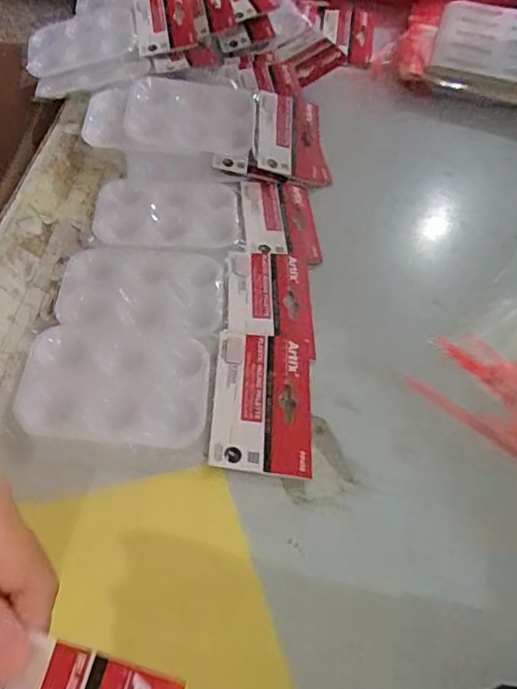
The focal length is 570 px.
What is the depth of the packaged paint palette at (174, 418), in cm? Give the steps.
Edge pixels: (20, 376), (310, 415)
Real size ≈ 19.7 cm
Size in the image = √((310 - 20)² + (415 - 376)²) = 293 px
Depth = focal length × real size / size in the image = 570 × 19.7 / 293 = 38.3 cm
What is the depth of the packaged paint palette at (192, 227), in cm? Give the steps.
Edge pixels: (94, 206), (315, 229)
Real size ≈ 19.5 cm
Size in the image = √((315 - 94)² + (229 - 206)²) = 222 px
Depth = focal length × real size / size in the image = 570 × 19.5 / 222 = 50.1 cm
